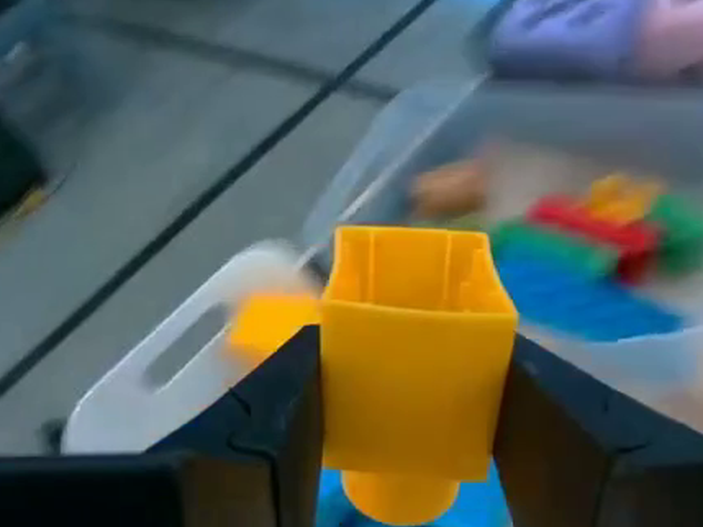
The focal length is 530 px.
camera depth of the chunky yellow plastic block located at column 417, row 357: 87 millimetres
3D dist the chunky yellow plastic block located at column 417, row 357 to point column 300, row 17: 2973 millimetres
larger camera distance point column 71, row 77 or point column 166, row 364: Point column 71, row 77
